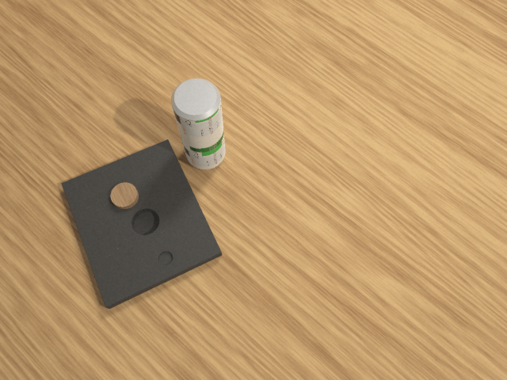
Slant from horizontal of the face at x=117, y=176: 0 deg
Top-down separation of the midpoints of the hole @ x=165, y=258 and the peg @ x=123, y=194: 4in
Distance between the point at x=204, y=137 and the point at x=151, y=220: 5in
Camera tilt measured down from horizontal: 69 deg
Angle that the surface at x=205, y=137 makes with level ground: 90 deg
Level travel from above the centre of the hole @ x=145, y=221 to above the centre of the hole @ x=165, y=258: 2in
